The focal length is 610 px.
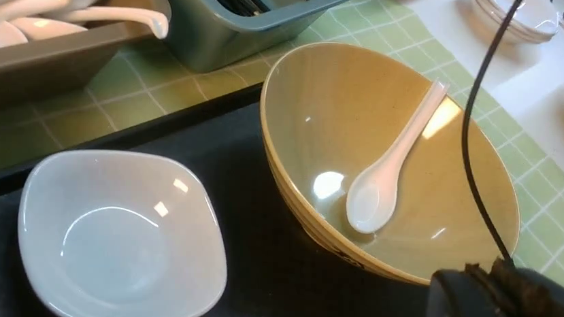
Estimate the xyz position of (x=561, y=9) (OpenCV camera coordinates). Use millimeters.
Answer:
(468, -251, 1061)

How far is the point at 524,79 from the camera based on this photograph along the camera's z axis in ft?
2.699

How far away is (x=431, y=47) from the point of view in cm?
77.1

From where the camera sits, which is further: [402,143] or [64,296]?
[402,143]

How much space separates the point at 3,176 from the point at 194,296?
0.143 metres

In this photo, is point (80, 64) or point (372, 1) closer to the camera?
point (80, 64)

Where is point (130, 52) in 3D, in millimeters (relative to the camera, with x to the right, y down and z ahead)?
(-132, -93, 528)

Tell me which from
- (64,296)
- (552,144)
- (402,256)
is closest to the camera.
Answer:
(64,296)

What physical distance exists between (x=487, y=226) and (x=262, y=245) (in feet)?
0.565

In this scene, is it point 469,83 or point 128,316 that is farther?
point 469,83

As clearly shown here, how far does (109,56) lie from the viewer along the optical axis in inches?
17.33

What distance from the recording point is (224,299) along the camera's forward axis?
41.0cm

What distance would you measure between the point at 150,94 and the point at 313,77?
0.448ft

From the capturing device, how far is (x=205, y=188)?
0.465m

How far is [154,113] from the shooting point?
0.495 meters

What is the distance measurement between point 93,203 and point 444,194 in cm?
28.4

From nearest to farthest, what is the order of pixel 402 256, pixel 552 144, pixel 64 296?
1. pixel 64 296
2. pixel 402 256
3. pixel 552 144

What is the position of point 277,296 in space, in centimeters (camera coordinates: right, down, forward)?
(-0.3, 9.7, 43.1)

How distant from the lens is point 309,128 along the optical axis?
1.701 feet

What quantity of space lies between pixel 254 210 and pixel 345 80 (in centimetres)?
14.3

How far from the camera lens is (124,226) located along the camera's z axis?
0.400 metres

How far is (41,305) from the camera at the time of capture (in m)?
0.351

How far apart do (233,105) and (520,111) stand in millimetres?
405
